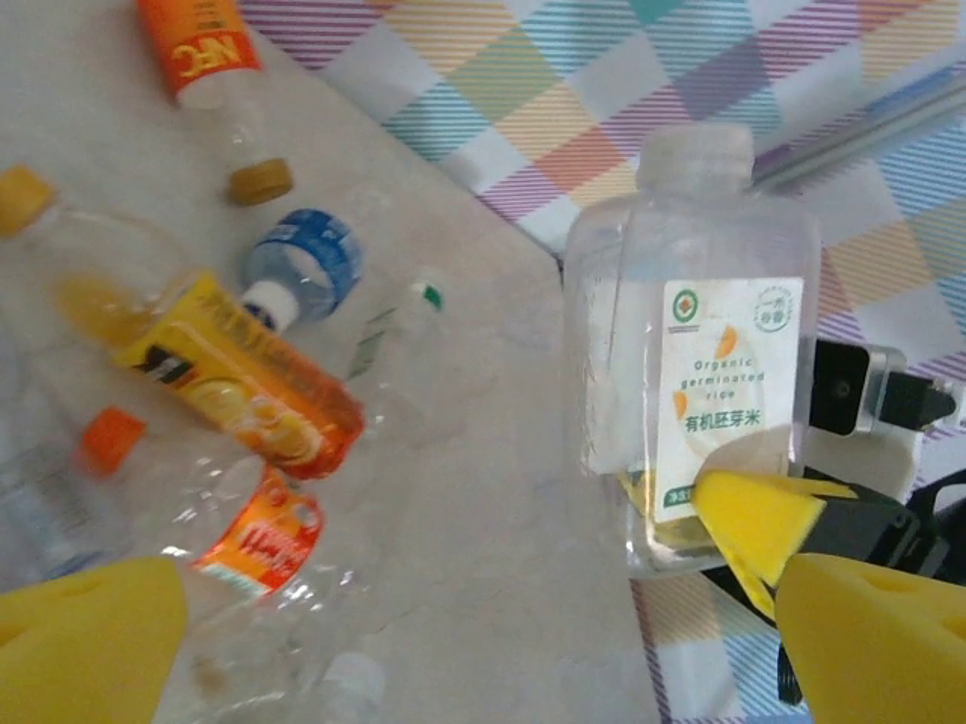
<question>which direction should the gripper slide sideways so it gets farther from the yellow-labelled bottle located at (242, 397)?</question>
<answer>right</answer>
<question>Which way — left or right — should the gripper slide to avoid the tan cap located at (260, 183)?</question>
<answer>right</answer>
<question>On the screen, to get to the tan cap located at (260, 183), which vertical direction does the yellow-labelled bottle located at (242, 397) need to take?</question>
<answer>up</answer>
